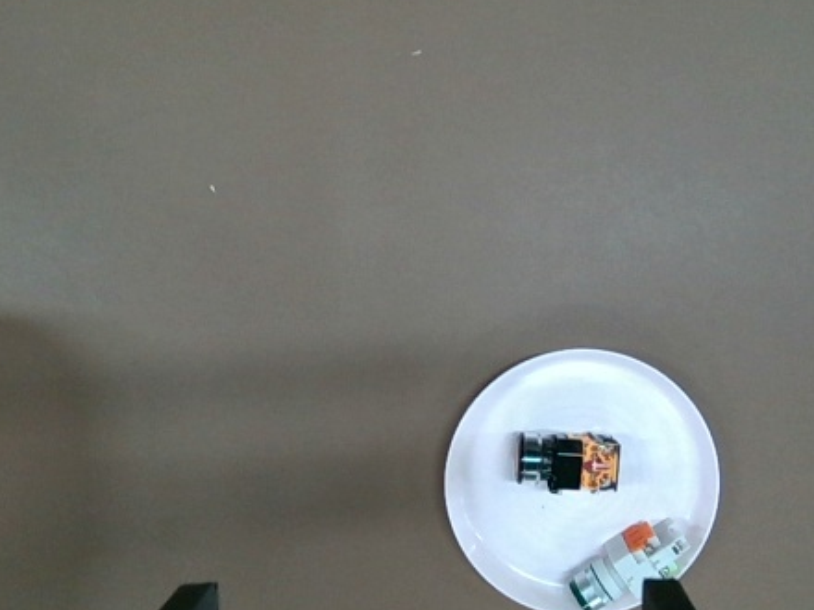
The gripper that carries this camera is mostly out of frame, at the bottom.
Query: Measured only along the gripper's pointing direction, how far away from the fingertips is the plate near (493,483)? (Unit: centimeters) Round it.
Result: 32
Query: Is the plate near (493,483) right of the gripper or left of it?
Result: right
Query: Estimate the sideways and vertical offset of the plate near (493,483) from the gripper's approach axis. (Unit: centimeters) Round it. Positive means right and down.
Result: (2, 8)
